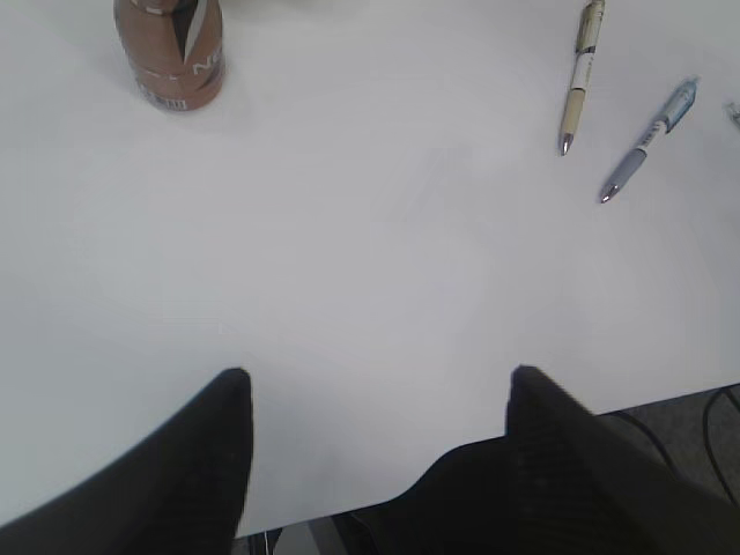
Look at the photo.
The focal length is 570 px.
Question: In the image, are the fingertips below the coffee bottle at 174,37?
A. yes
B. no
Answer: A

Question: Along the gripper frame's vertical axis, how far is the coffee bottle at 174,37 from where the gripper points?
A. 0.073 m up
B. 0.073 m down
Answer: A

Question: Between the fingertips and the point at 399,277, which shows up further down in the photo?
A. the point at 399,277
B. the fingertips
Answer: B

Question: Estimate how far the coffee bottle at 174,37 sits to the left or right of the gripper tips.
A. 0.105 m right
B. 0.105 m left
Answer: B

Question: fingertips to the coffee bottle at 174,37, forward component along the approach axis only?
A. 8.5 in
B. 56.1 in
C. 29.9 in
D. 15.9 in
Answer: A

